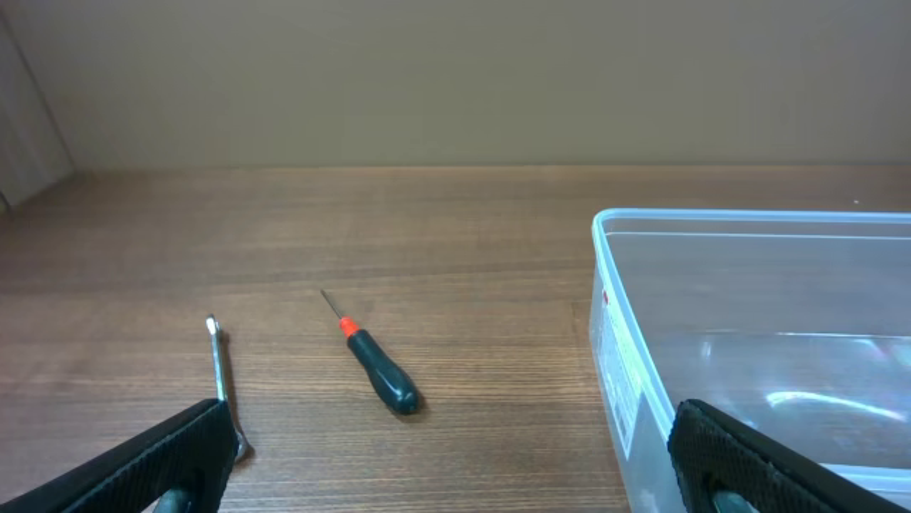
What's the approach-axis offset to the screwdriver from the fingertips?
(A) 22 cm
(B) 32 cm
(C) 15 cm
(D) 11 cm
C
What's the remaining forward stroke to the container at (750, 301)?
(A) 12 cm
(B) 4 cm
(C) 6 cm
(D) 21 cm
D
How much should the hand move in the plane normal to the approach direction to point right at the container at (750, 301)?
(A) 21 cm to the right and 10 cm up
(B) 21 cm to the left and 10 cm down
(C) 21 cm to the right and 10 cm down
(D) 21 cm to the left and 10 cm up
C
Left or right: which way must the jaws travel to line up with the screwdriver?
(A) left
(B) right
A
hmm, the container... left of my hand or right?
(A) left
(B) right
B
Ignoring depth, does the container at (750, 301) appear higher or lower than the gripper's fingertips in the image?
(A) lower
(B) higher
B
